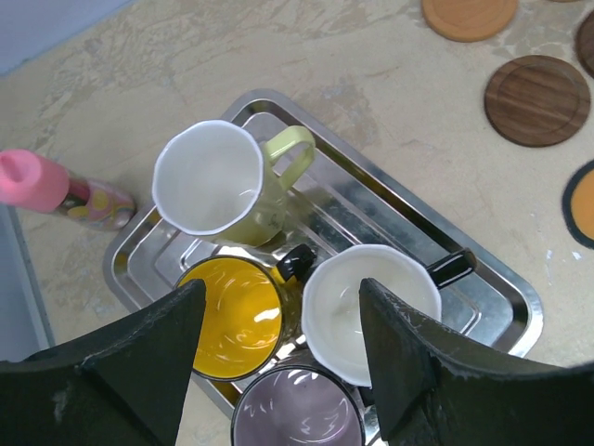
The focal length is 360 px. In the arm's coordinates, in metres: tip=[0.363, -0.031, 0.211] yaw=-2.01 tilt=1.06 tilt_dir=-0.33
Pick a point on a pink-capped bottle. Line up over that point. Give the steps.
Pink-capped bottle: at (35, 183)
Going straight down, the gripper lands at: (309, 293)
Gap right in the image ≈ -0.198 m
Gap up in the image ≈ 0.077 m
Image right, in the arm's axes = (cos(yaw), sin(yaw)) = (cos(-2.01), sin(-2.01)) = (-0.425, -0.905)
Image up, in the arm's axes = (-sin(yaw), cos(yaw)) = (0.905, -0.425)
Move = gap right · image right + gap up · image up = -0.198 · (-0.425, -0.905) + 0.077 · (0.905, -0.425) = (0.154, 0.146) m
Goal = tip + move = (0.363, -0.031) + (0.154, 0.146) = (0.517, 0.115) m
Distance to move = √(0.154² + 0.146²) = 0.212 m
Lined up already (within 0.02 m)? 0.212 ≥ 0.02, so no
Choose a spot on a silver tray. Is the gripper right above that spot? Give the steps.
Silver tray: at (345, 203)
Going straight down, the gripper lands at: (309, 293)
Gap right in the image ≈ 0.019 m
Gap up in the image ≈ 0.087 m
Image right, in the arm's axes = (cos(yaw), sin(yaw)) = (cos(-2.01), sin(-2.01)) = (-0.425, -0.905)
Image up, in the arm's axes = (-sin(yaw), cos(yaw)) = (0.905, -0.425)
Move = gap right · image right + gap up · image up = 0.019 · (-0.425, -0.905) + 0.087 · (0.905, -0.425) = (0.071, -0.054) m
Goal = tip + move = (0.363, -0.031) + (0.071, -0.054) = (0.434, -0.085) m
Distance to move = √(0.071² + (-0.054)²) = 0.089 m
Lined up (within 0.02 m)? 0.089 ≥ 0.02, so no
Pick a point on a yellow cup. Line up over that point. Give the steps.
Yellow cup: at (252, 313)
Going straight down, the gripper lands at: (309, 293)
Gap right in the image ≈ -0.068 m
Gap up in the image ≈ -0.015 m
Image right, in the arm's axes = (cos(yaw), sin(yaw)) = (cos(-2.01), sin(-2.01)) = (-0.425, -0.905)
Image up, in the arm's axes = (-sin(yaw), cos(yaw)) = (0.905, -0.425)
Move = gap right · image right + gap up · image up = -0.068 · (-0.425, -0.905) + (-0.015) · (0.905, -0.425) = (0.015, 0.068) m
Goal = tip + move = (0.363, -0.031) + (0.015, 0.068) = (0.378, 0.037) m
Distance to move = √(0.015² + 0.068²) = 0.070 m
Lined up already (within 0.02 m)? 0.070 ≥ 0.02, so no
